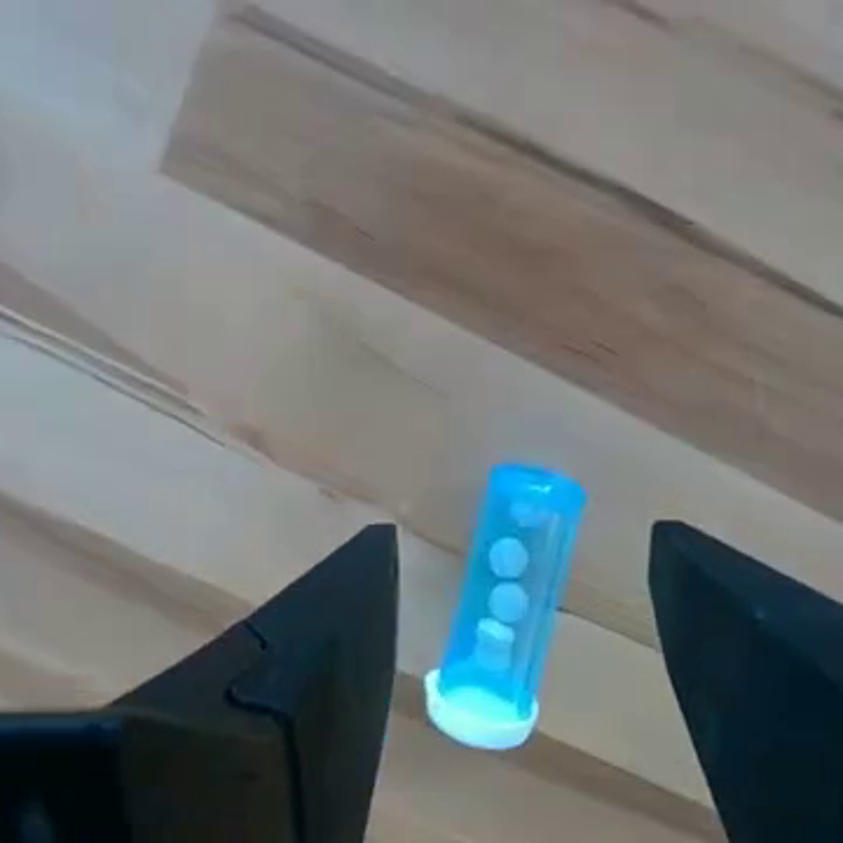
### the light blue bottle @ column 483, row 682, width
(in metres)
Around 0.022 metres.

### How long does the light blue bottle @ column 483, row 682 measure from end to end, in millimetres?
Around 68 millimetres.

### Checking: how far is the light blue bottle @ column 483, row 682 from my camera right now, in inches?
Around 7.0 inches.

